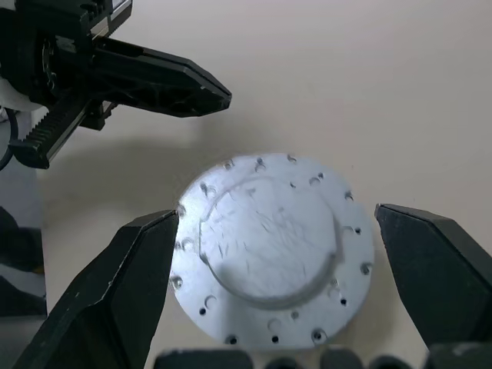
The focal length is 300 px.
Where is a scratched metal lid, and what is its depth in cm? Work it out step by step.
Pixel: (274, 257)
Opposite edges: (262, 348), (285, 154)
Apparent size = sqrt((285 - 262)^2 + (348 - 154)^2) = 195 px
Actual size ≈ 7.9 cm
Depth = focal length * actual size / apparent size = 300 * 7.9 / 195 = 12.2 cm
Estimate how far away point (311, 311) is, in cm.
12.1
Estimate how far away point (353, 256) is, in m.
0.126
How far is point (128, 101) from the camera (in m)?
0.161
